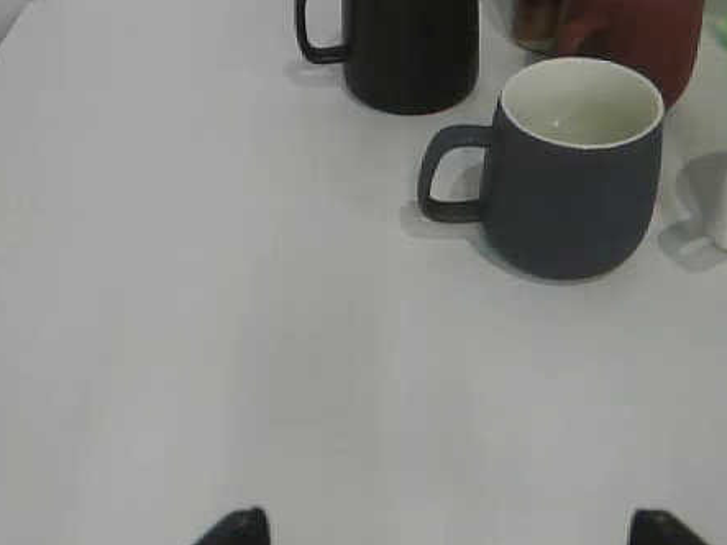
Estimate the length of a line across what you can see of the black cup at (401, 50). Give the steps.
Physical span: about 11.3 cm
Edge pixels: (301, 50), (478, 50)
Apparent span = 478 - 301 = 177 px
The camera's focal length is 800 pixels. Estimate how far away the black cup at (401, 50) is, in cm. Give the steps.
Depth = focal length * physical span / apparent span = 800 * 11.3 / 177 = 51.1 cm
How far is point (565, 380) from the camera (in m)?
0.371
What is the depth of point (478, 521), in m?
0.322
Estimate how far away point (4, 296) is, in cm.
40.7
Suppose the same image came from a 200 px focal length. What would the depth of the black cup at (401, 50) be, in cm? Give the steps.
Depth = focal length * physical span / apparent span = 200 * 11.3 / 177 = 12.8 cm
